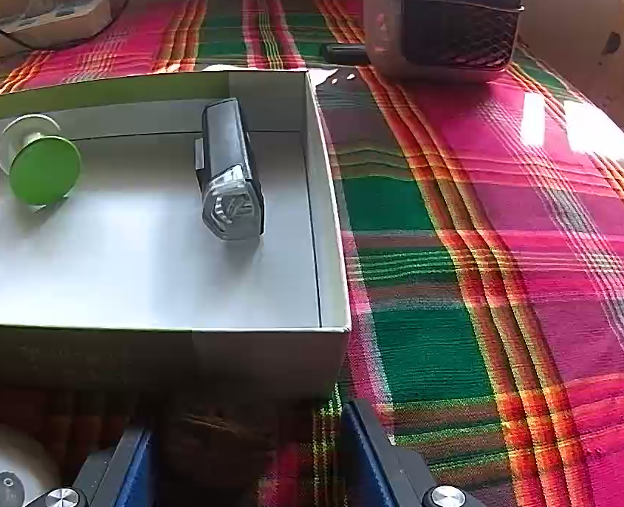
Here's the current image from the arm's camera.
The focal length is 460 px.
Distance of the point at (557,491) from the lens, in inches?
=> 4.4in
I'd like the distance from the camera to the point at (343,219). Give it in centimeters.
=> 18.7cm
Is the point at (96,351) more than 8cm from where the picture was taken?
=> yes
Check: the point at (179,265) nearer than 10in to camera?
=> yes
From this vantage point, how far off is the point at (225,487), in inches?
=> 4.2in
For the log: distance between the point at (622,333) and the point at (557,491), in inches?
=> 3.2in
